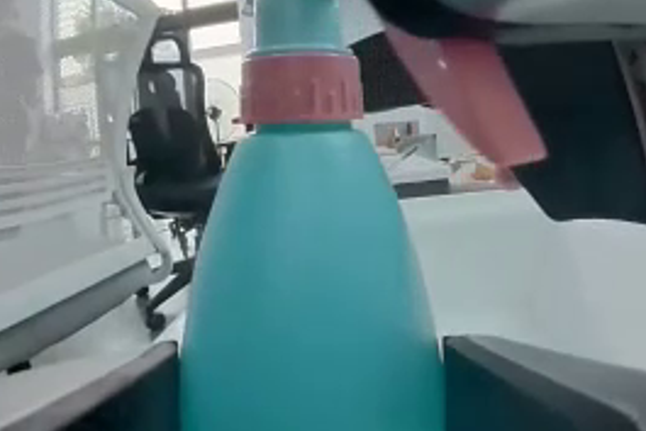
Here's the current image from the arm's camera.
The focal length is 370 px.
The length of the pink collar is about 32 mm.
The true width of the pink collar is 19 mm.
